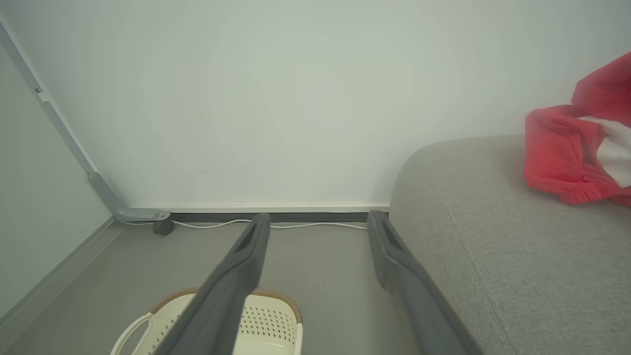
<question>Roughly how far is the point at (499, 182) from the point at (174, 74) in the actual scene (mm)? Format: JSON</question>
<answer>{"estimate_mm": 748}</answer>
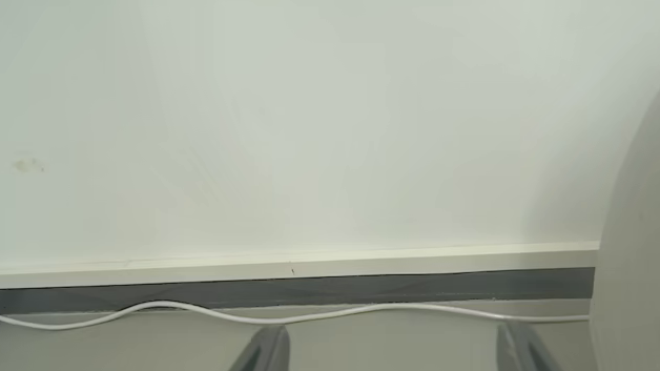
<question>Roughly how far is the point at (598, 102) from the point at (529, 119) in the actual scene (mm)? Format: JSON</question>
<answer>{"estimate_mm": 61}</answer>
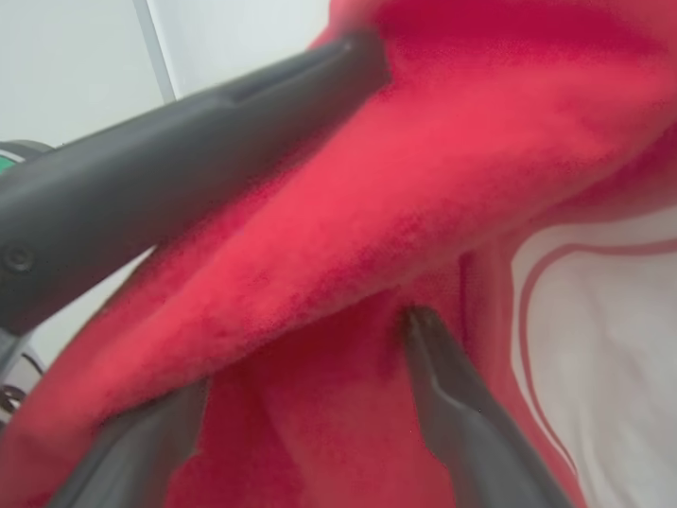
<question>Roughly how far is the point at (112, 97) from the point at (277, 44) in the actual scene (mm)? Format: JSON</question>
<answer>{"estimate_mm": 297}</answer>
